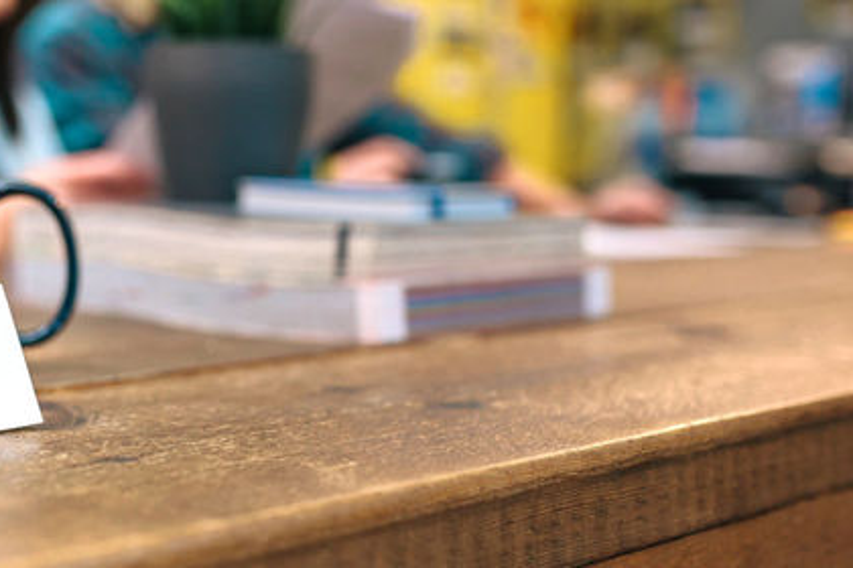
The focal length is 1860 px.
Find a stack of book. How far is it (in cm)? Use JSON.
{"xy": [313, 270], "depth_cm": 97.6}
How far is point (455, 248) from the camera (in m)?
0.991
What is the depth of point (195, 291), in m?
1.040
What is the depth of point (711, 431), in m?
0.724
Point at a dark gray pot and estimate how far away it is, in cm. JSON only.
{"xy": [226, 114], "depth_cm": 117.9}
